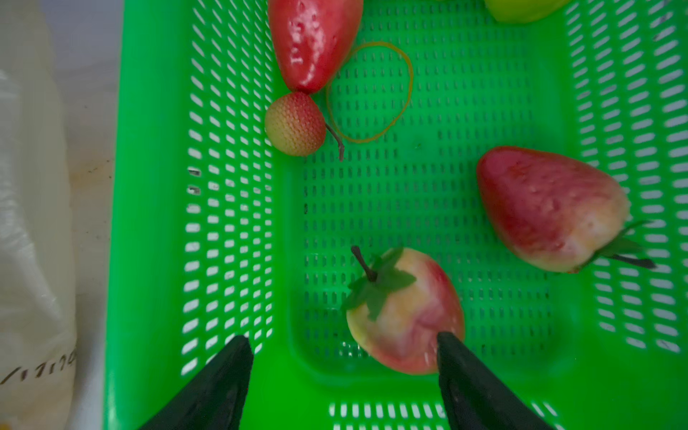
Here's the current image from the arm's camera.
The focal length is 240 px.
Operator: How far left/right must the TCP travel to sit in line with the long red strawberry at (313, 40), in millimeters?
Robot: About 14 mm left, I think.
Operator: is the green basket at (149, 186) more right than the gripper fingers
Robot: No.
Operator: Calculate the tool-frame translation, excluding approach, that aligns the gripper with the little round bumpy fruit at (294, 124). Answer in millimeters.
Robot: Go 25 mm left and 64 mm up.
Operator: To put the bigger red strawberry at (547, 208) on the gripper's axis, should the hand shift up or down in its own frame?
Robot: Shift up.
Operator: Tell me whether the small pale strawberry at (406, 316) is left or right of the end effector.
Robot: That's right.
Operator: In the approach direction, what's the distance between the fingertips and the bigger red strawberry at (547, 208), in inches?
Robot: 2.0 in in the pointing direction.
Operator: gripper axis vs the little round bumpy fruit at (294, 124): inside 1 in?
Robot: No.
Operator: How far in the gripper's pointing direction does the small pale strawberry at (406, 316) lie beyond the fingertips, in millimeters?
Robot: 26 mm ahead.
